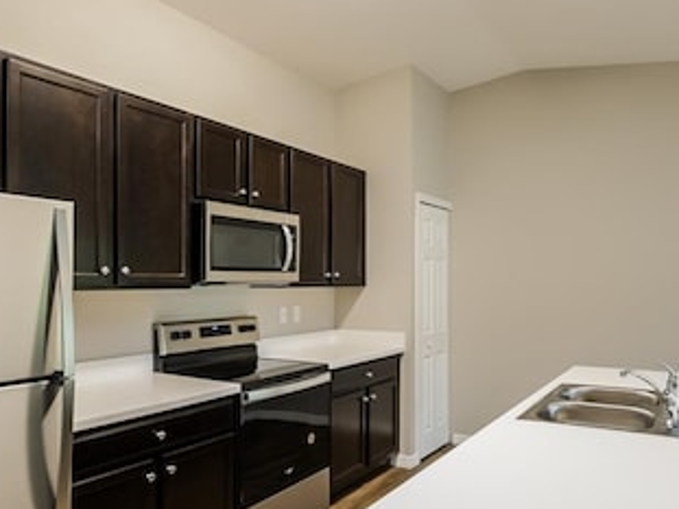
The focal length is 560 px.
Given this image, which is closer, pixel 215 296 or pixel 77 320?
pixel 77 320

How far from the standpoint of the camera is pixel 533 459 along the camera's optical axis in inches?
56.6

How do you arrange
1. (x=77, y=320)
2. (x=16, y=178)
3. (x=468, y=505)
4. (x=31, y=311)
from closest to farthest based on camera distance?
(x=468, y=505) < (x=31, y=311) < (x=16, y=178) < (x=77, y=320)

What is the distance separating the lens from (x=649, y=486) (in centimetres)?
123

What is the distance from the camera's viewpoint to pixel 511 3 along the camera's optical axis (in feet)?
10.4

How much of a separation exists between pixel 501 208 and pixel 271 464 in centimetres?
263

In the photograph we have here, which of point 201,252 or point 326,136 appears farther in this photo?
point 326,136

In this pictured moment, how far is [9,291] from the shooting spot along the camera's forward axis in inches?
66.8

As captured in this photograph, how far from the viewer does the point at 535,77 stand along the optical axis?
4.27 metres

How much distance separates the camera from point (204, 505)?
248cm

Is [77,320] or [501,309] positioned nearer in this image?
[77,320]

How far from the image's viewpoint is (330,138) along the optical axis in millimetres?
4450

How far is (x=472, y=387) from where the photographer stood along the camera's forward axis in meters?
4.42

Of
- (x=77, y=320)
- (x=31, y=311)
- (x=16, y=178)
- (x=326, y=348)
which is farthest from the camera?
(x=326, y=348)

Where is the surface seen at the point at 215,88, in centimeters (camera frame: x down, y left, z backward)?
(-98, 72, -351)

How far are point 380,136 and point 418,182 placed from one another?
0.45m

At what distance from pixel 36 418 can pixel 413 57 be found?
10.6ft

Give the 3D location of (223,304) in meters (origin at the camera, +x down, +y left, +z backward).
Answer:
(0.31, 0.68, -3.46)

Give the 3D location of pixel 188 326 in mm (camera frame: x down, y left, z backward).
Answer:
(396, 791, -3101)

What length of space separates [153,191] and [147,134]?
0.83ft

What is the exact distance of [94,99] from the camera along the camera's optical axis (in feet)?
8.04

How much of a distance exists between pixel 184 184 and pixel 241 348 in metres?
1.08

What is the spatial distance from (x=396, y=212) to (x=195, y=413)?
7.21 ft
